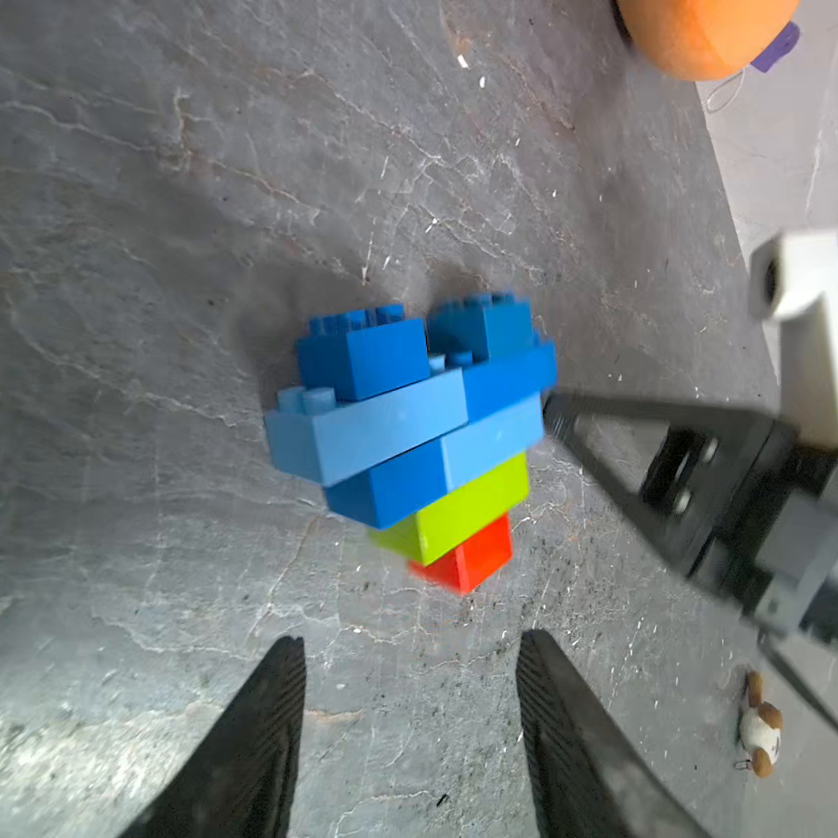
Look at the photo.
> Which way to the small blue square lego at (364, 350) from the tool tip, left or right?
Left.
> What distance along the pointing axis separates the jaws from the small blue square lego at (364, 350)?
70 mm.
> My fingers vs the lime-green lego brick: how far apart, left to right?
8 mm to the right.
